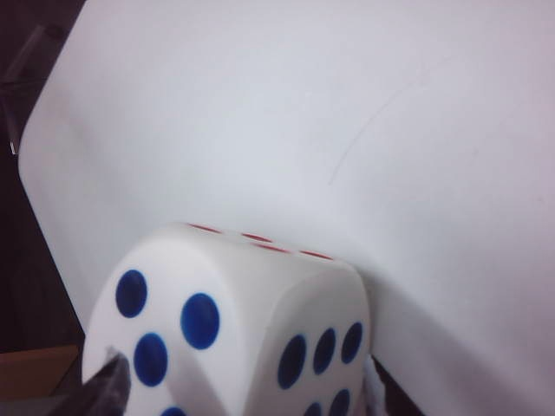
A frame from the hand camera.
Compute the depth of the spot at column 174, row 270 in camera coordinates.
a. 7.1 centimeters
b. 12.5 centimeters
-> b. 12.5 centimeters
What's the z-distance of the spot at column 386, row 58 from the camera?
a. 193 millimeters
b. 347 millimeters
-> a. 193 millimeters
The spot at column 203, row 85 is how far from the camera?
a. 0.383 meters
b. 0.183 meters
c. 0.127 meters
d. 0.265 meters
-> d. 0.265 meters
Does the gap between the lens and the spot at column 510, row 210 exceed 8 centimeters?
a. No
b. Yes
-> b. Yes
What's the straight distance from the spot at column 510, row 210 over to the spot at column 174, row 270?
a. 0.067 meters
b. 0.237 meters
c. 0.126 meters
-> c. 0.126 meters
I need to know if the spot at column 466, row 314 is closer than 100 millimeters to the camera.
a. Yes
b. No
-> b. No
